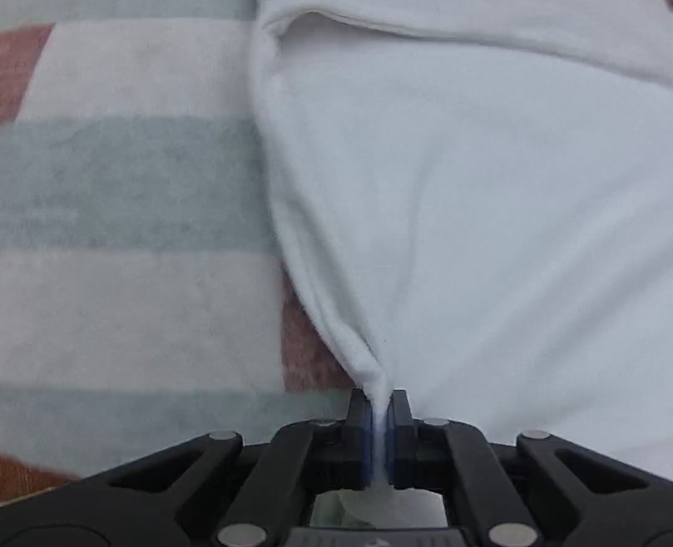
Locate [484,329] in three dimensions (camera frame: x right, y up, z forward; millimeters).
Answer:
(68, -25, 205)

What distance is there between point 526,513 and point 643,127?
34.9cm

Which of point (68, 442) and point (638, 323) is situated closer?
point (68, 442)

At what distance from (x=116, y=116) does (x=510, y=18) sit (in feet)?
0.86

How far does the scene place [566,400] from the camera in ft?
0.67

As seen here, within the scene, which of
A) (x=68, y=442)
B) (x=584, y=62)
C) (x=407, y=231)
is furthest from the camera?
(x=584, y=62)

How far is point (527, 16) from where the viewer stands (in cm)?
28.6

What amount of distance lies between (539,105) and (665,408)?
206 mm

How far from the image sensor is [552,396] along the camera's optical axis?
8.01 inches

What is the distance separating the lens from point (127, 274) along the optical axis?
177 mm

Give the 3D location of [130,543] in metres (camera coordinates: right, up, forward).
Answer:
(-0.032, -0.039, 0.056)

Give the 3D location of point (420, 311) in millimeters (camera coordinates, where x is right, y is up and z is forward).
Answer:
(37, -16, 200)

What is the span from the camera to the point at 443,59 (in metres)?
0.25

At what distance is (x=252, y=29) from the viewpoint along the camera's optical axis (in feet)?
0.74

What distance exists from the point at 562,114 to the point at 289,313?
0.22 metres

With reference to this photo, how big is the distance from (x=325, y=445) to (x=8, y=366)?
5.66 inches

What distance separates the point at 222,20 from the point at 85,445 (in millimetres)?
221

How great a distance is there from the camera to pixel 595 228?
24.2 centimetres

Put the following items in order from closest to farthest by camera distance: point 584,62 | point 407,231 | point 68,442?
point 68,442 < point 407,231 < point 584,62

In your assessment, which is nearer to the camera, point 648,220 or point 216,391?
point 216,391

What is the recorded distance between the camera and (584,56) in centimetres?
29.2

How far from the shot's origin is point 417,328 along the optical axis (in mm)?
197

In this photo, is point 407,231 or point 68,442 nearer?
point 68,442
